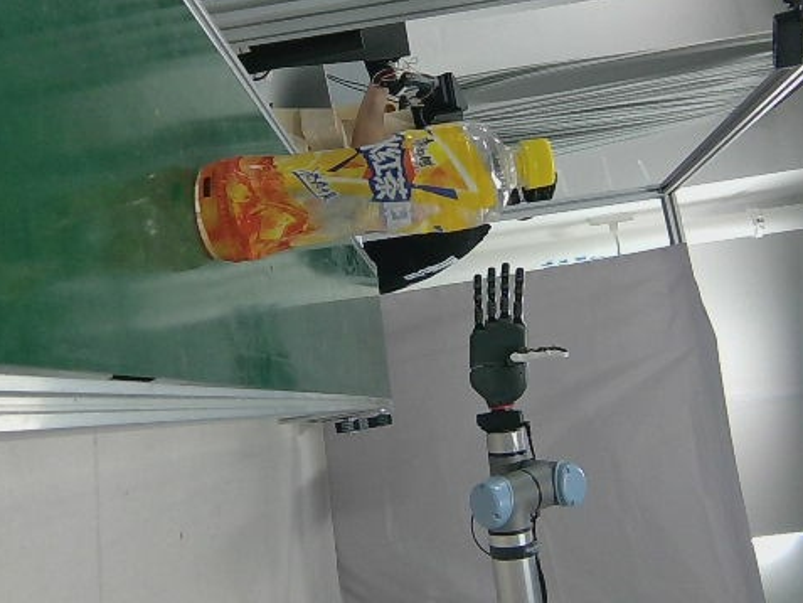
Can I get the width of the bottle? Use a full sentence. The bottle measures 5.5 centimetres across.
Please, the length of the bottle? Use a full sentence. The physical length of the bottle comes to roughly 22.1 centimetres.
